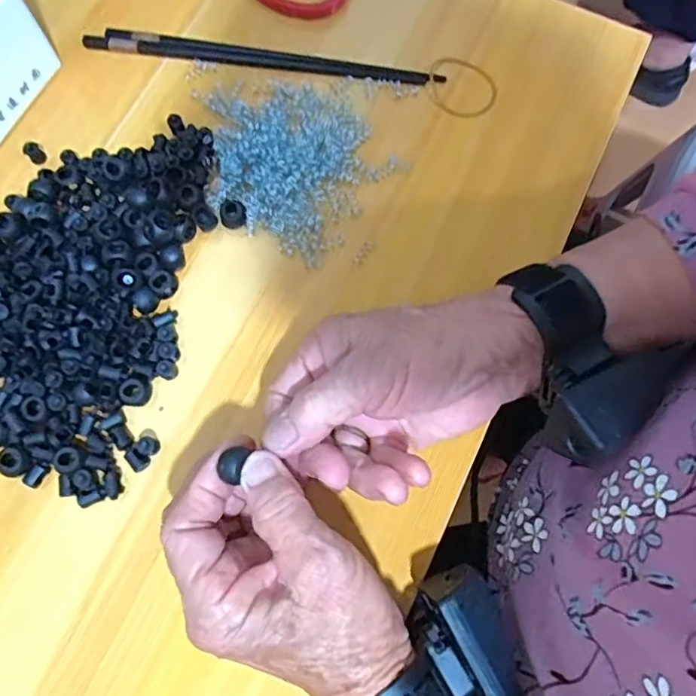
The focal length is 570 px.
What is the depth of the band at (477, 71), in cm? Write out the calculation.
Edges: (429, 88), (497, 89)
Physical span ≈ 4.7 cm
Apparent span = √((497 - 429)² + (89 - 88)²) = 68 px
Depth = focal length · physical span / apparent span = 570 · 4.7 / 68 = 39.4 cm
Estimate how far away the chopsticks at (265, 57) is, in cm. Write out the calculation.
Edges: (82, 37), (445, 82)
Physical span ≈ 25.3 cm
Apparent span = √((445 - 82)² + (82 - 37)²) = 366 px
Depth = focal length · physical span / apparent span = 570 · 25.3 / 366 = 39.4 cm
